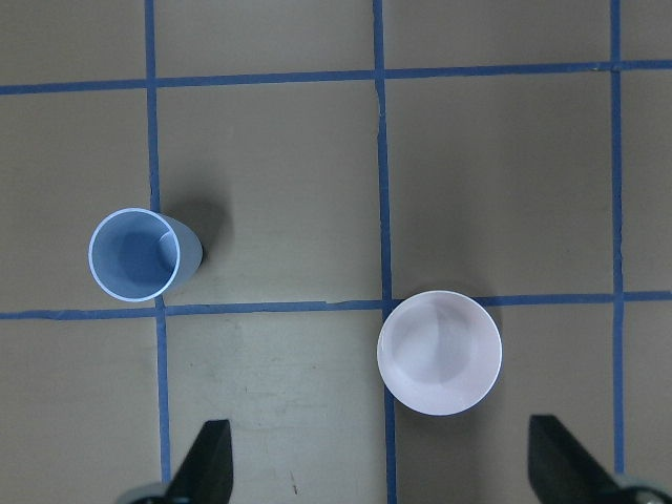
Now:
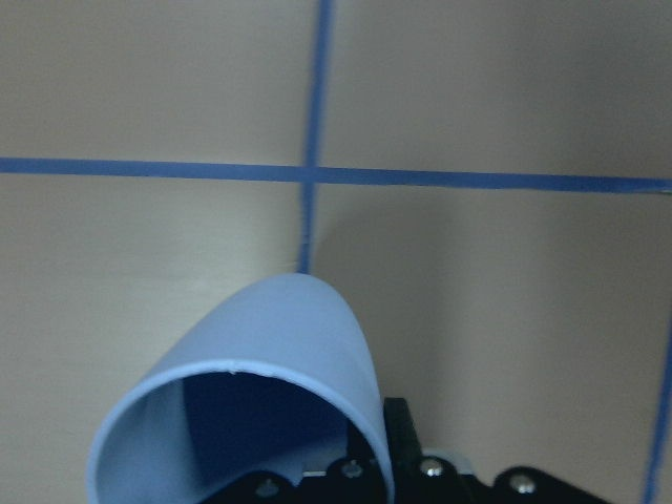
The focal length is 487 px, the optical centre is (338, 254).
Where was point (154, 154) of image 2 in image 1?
[268, 70]
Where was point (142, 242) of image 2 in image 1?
[261, 123]
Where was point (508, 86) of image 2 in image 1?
[476, 17]
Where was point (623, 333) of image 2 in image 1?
[558, 158]
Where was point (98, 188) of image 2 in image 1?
[233, 92]
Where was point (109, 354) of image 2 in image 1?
[242, 196]
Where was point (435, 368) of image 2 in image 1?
[446, 189]
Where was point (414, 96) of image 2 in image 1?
[421, 25]
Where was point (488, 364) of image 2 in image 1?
[479, 184]
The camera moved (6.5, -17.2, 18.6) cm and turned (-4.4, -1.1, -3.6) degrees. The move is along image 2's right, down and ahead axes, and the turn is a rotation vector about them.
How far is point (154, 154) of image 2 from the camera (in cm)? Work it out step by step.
Same point in image 1: (268, 70)
Lens distortion: small
Without the rotation = (268, 70) rotated by (4.4, 1.1, 3.6) degrees = (289, 22)
Disparity in x = 289 - 154 = 135 px
Pixels from centre = 289 - 338 = -49 px
Depth = (focal length · move right - pixels from centre · move ahead) / disparity = (487 · 6.5 - (-49) · 18.6) / 135 = (3165.5 - (-911.4)) / 135 = 4076.9 / 135 = 30.2 cm
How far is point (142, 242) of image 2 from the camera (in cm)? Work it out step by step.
Same point in image 1: (261, 123)
Lens distortion: small
Without the rotation = (261, 123) rotated by (4.4, 1.1, 3.6) degrees = (279, 78)
Disparity in y = 78 - 242 = -164 px
Pixels from centre = 78 - 254 = -176 px
Depth = (focal length · move down - pixels from centre · move ahead) / disparity = (487 · (-17.2) - (-176) · 18.6) / (-164) = (-8376.4 - (-3273.6)) / (-164) = -5102.8 / (-164) = 31.1 cm
